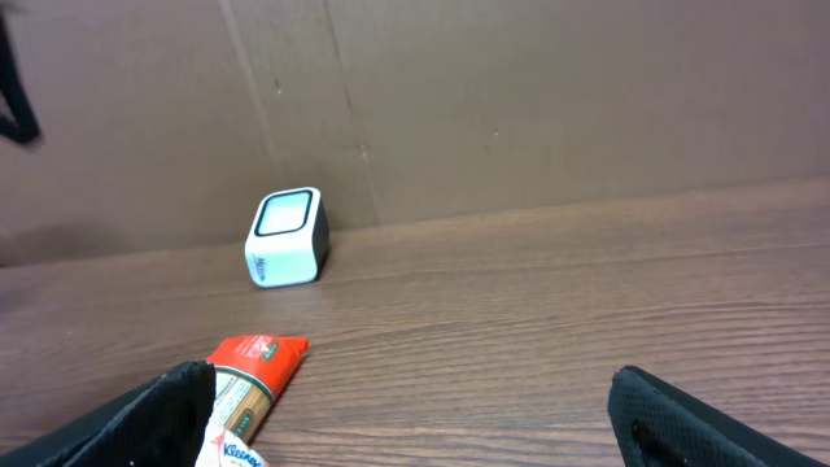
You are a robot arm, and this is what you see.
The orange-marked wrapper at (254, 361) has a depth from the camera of 357 mm.
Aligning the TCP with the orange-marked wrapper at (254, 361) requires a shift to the left.
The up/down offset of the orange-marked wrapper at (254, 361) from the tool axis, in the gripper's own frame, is 177 mm down.
